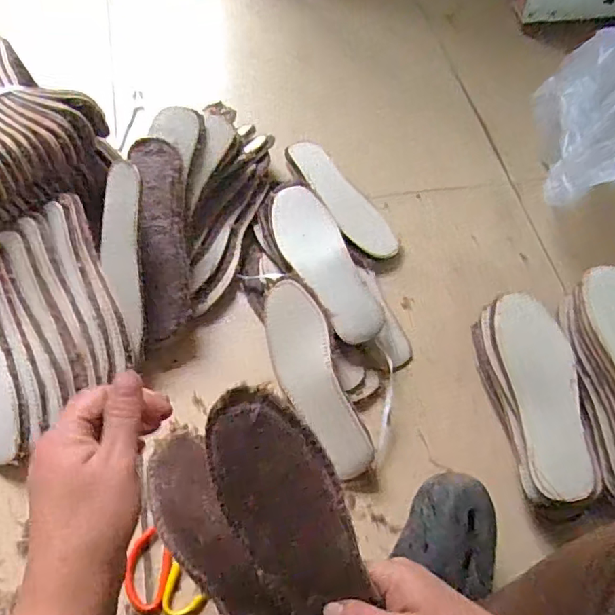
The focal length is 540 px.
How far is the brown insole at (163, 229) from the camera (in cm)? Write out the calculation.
Endpoints: (151, 137), (169, 338)
Actual span ≈ 24.3 cm
Apparent span = √((169 − 151)² + (338 − 137)²) = 202 px
Depth = focal length × actual span ÷ apparent span = 540 × 24.3 ÷ 202 = 65.0 cm
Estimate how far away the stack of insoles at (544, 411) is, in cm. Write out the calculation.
Endpoints: (503, 295), (572, 502)
Actual span ≈ 25.9 cm
Apparent span = √((572 − 503)² + (502 − 295)²) = 218 px
Depth = focal length × actual span ÷ apparent span = 540 × 25.9 ÷ 218 = 64.2 cm
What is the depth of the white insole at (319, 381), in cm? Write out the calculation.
Endpoints: (276, 281), (349, 479)
Actual span ≈ 25.3 cm
Apparent span = √((349 − 276)² + (479 − 281)²) = 211 px
Depth = focal length × actual span ÷ apparent span = 540 × 25.3 ÷ 211 = 64.7 cm
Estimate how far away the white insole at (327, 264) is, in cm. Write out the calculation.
Endpoints: (278, 191), (371, 340)
Actual span ≈ 22.6 cm
Apparent span = √((371 − 278)² + (340 − 191)²) = 176 px
Depth = focal length × actual span ÷ apparent span = 540 × 22.6 ÷ 176 = 69.3 cm
